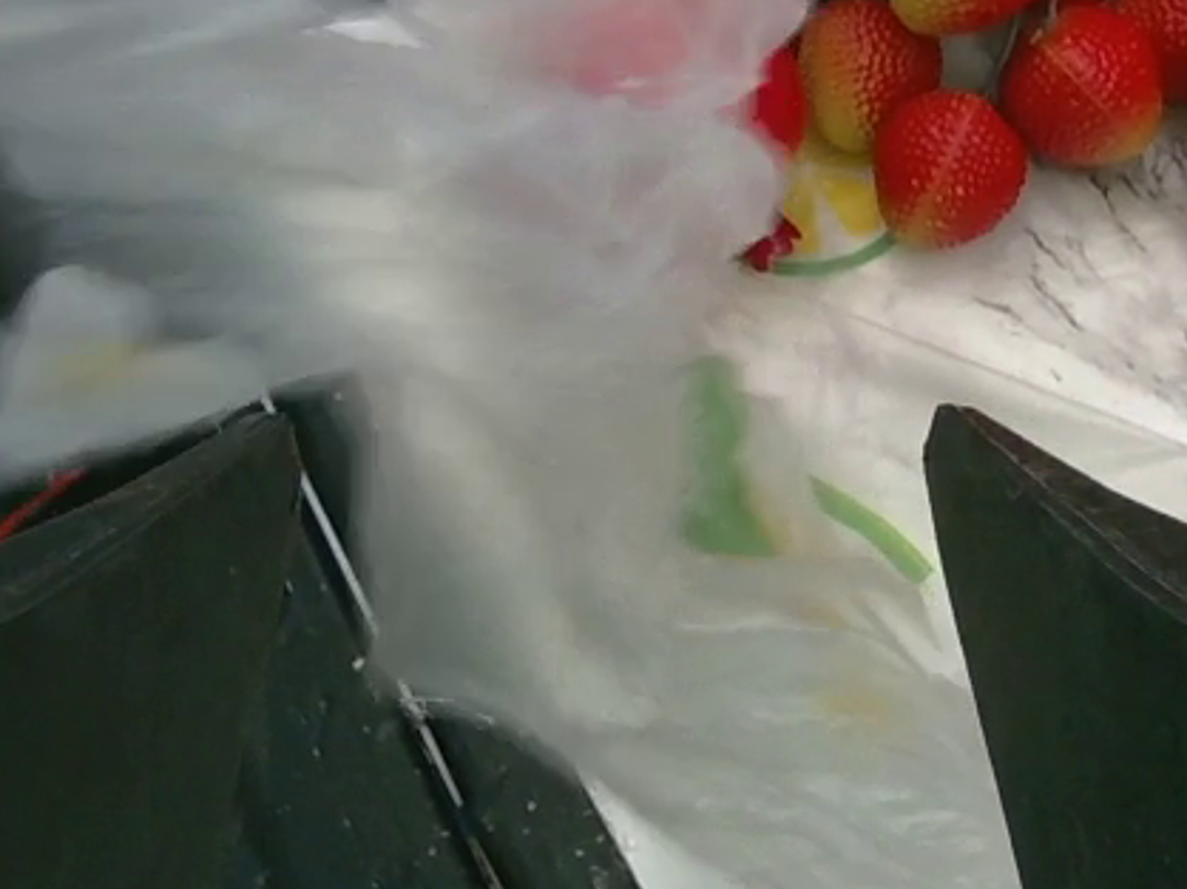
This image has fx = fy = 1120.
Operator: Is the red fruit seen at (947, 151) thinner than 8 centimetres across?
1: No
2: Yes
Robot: 2
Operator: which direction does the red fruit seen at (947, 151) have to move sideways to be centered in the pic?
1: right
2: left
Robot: 2
